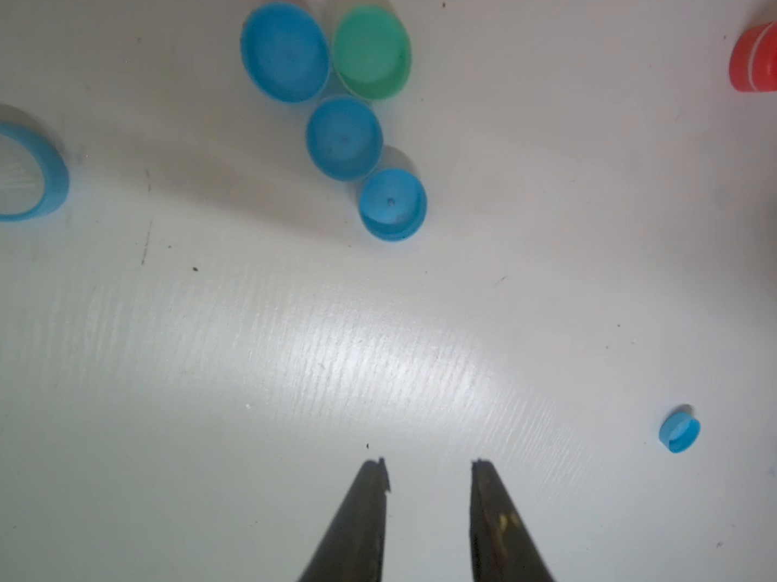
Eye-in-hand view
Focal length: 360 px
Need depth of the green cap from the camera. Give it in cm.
12.2cm
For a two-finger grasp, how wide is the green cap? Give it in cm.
2.6cm
